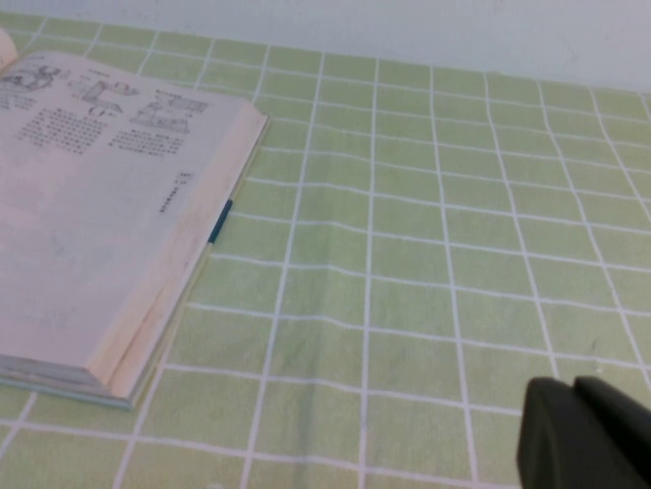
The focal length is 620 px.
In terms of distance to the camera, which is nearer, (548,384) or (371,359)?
(548,384)

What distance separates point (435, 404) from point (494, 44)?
383mm

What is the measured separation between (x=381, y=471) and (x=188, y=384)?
3.71 inches

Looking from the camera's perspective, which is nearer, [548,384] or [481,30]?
[548,384]

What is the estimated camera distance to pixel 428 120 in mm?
492

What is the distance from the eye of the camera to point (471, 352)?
0.32 metres

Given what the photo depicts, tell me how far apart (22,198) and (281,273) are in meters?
0.15

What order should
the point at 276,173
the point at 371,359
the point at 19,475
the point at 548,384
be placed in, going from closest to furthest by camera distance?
the point at 548,384 → the point at 19,475 → the point at 371,359 → the point at 276,173

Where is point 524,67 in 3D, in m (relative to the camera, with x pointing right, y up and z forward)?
(0.183, 0.173, 0.566)

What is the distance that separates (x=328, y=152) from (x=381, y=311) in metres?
0.15

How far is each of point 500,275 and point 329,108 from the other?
0.20 meters

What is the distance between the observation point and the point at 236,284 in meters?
0.33

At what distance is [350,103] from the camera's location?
1.635 feet

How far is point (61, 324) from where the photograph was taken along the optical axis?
0.28 metres

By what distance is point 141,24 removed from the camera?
557mm

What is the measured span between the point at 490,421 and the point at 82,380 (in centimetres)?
18.3

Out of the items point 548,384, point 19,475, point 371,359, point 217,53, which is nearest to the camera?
point 548,384

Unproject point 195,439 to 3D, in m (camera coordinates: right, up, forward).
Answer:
(-0.054, -0.077, 0.262)

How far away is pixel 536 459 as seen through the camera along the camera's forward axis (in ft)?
0.35

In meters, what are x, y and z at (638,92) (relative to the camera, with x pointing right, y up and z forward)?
(0.292, 0.154, 0.578)

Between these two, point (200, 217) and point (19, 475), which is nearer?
point (19, 475)

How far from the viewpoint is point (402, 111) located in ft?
1.64

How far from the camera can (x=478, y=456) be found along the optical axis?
0.896ft
